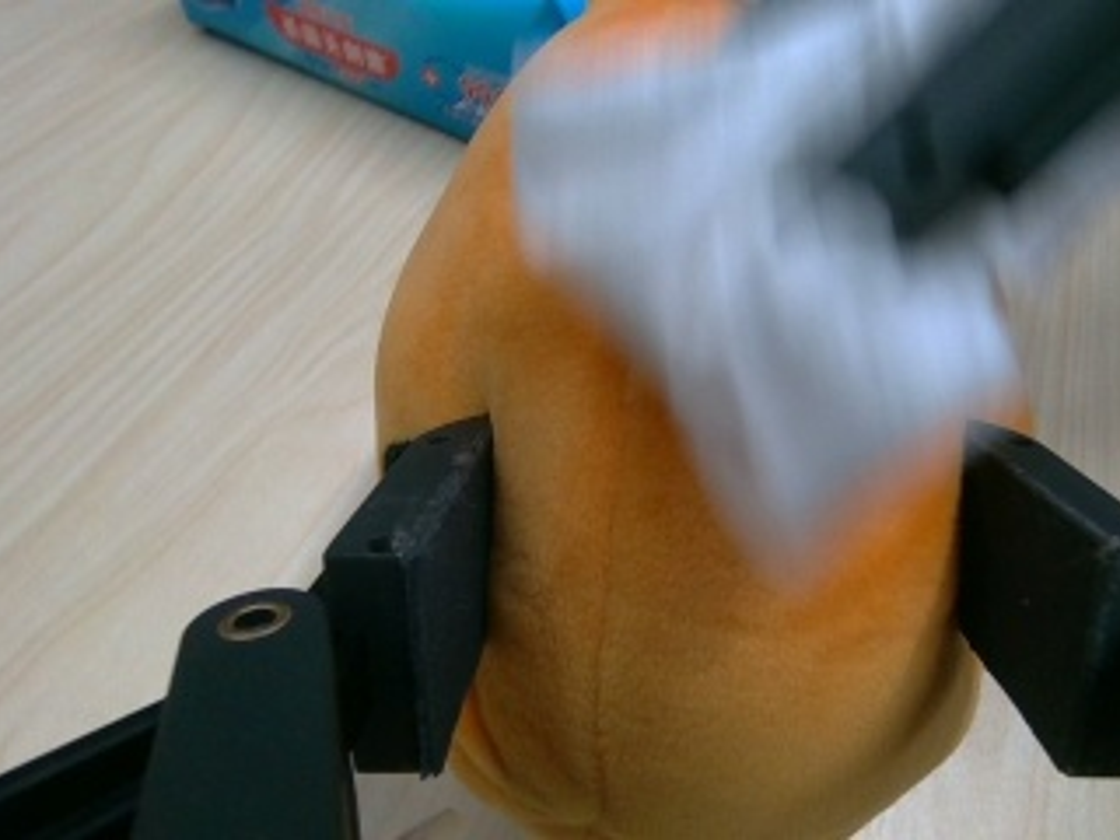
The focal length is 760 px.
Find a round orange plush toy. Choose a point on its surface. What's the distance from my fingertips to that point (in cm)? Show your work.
Where the fingertips would meet: pixel (715, 471), depth ≈ 11.4 cm
Round orange plush toy: pixel (705, 705), depth ≈ 7.8 cm
Forward = object depth - fingertip depth = 7.8 - 11.4 = -3.6 cm
Right of the fingertips ≈ -0.4 cm
Down from the fingertips ≈ 2.2 cm
Straight-line distance = sqrt(forward^2 + right^2 + down^2) = sqrt((-3.6)^2 + (-0.4)^2 + 2.2^2) = 4.2 cm
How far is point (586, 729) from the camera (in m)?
0.081
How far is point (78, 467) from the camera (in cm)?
18.8
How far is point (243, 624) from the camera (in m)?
0.066
